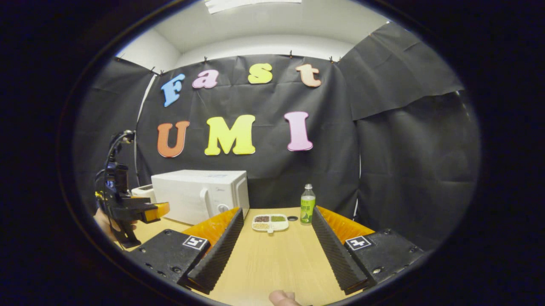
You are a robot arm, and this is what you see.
est. distance the tray located at (269,222) to the spot at pixel (335,75): 130.0 centimetres
distance camera to the spot at pixel (372,140): 67.7 centimetres
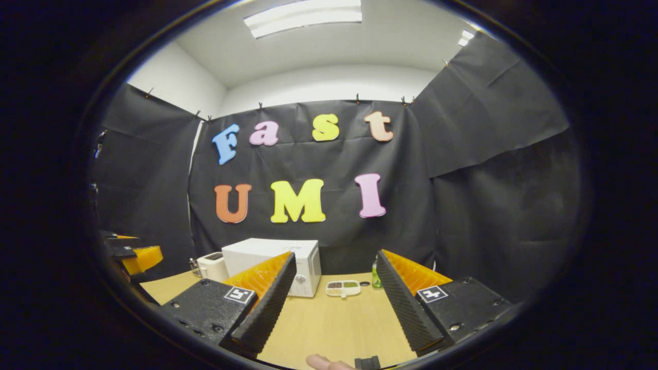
est. distance the spot at pixel (402,104) to the food tray located at (343,288): 153.8 centimetres
distance camera to the food tray located at (343,288): 64.8 centimetres
